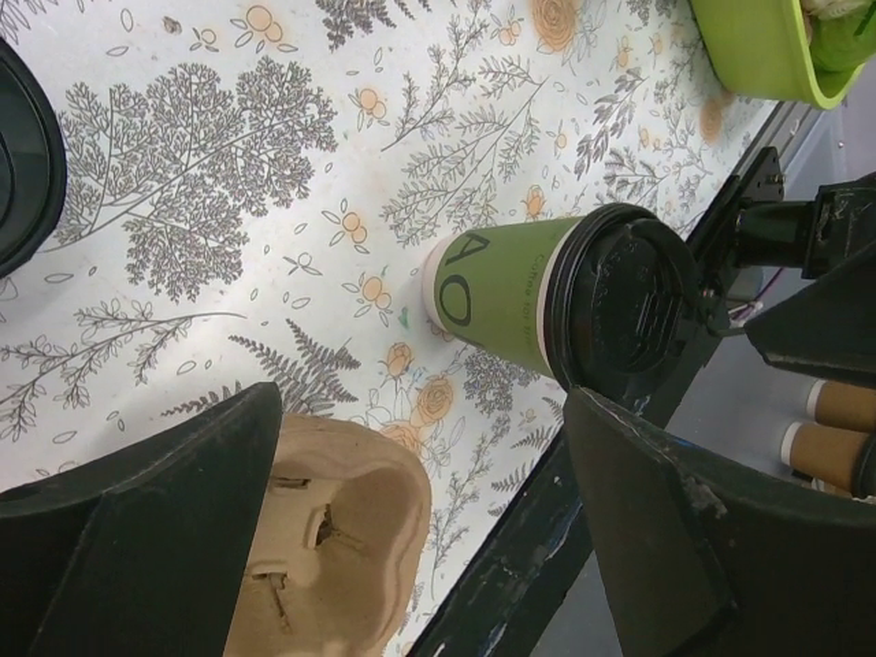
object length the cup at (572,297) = 12 centimeters
